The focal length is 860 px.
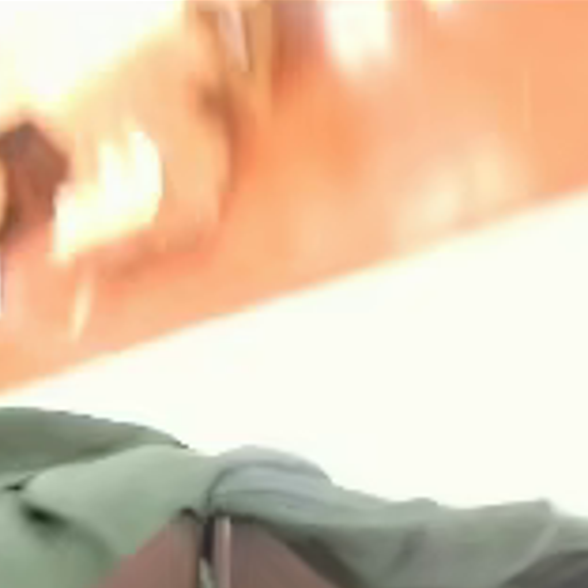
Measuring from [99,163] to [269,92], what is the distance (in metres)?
0.434

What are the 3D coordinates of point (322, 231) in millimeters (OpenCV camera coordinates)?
(54, -120, 1713)

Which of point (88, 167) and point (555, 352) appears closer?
point (555, 352)

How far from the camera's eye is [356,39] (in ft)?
6.362

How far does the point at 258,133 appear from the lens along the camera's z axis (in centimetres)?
195.0

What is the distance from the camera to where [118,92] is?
6.577 feet

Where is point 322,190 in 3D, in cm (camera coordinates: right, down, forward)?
(5.5, -20.7, 177.2)

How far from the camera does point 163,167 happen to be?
6.449 feet

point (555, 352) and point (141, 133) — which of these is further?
point (141, 133)

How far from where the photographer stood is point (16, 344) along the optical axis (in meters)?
2.157

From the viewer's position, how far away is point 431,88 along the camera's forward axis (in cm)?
174.1

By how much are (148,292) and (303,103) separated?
537 mm

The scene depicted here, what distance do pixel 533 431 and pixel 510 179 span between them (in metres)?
1.017

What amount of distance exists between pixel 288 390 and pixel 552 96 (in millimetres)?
1040

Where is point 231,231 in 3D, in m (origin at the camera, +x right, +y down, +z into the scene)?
(-0.135, -0.134, 1.878)

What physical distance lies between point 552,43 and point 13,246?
1.453 metres

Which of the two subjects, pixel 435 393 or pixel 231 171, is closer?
pixel 435 393

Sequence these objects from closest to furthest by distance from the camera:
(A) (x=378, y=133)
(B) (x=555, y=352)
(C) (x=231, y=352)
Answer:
(B) (x=555, y=352), (C) (x=231, y=352), (A) (x=378, y=133)

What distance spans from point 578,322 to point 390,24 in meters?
1.470

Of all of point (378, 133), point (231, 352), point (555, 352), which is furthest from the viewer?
point (378, 133)

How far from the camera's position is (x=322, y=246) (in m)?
1.688

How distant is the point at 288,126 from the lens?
6.332 ft

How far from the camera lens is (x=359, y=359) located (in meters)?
0.677
